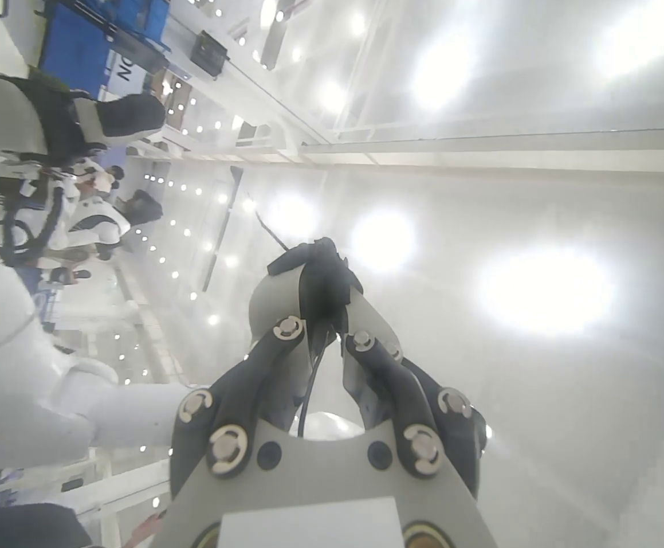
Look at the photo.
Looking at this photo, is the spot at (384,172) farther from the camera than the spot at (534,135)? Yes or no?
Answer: Yes
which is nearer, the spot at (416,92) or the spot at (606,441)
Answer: The spot at (606,441)
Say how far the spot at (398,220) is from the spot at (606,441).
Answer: About 4.50 meters
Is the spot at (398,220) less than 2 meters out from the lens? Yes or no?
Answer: No
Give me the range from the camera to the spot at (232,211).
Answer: About 6.86 meters
